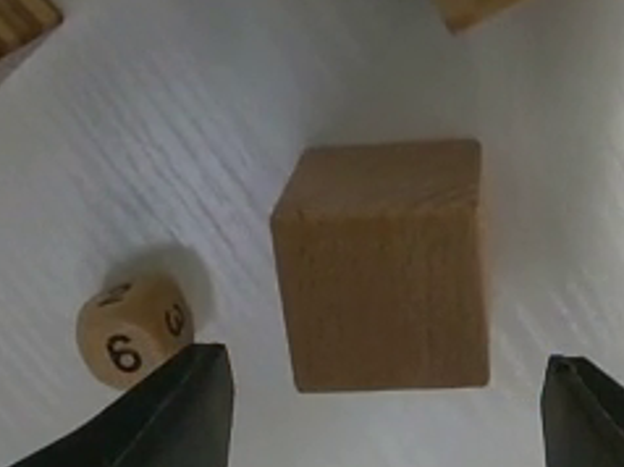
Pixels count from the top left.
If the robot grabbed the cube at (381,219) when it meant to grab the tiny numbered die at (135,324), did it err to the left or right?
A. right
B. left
A
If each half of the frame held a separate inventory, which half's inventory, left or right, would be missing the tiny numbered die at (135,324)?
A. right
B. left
A
